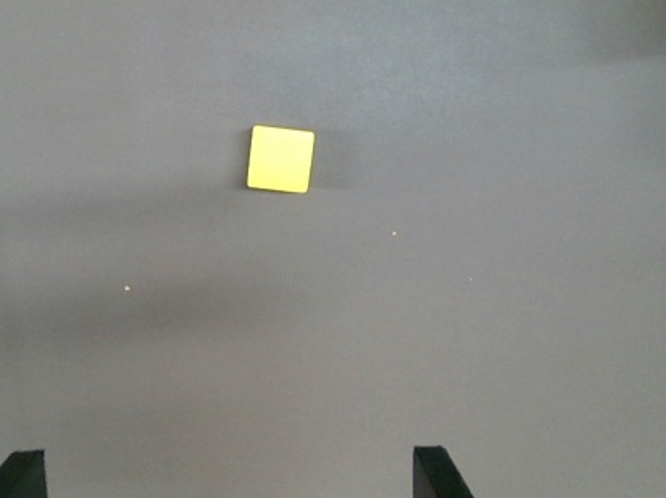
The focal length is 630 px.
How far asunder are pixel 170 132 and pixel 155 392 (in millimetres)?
242

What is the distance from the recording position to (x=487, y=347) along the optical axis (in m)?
0.595

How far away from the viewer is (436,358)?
593mm

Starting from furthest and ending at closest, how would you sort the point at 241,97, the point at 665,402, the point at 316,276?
the point at 665,402 > the point at 316,276 > the point at 241,97

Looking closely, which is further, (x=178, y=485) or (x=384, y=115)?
(x=178, y=485)

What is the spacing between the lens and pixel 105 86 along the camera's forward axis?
51.8 cm

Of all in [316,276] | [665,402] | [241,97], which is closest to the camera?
[241,97]

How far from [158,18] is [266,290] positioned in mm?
255

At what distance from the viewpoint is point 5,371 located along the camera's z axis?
0.561m

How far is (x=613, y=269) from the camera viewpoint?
0.589 meters

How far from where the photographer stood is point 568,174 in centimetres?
56.8

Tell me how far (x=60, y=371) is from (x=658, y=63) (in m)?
0.599

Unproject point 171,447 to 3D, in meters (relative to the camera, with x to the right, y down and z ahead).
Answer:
(-0.155, 0.190, 0.590)

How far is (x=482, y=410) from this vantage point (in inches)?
23.94

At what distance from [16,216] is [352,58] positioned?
0.328 meters

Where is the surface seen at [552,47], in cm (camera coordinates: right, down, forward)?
(18.5, -17.2, 54.4)

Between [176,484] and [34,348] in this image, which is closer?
[34,348]

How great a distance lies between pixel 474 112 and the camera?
55.0cm

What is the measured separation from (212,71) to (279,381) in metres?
0.287

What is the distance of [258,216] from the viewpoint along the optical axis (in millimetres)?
553

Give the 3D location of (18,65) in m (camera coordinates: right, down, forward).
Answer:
(-0.270, -0.158, 0.507)

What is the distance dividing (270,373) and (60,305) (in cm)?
20.3

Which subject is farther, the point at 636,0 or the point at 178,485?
the point at 178,485
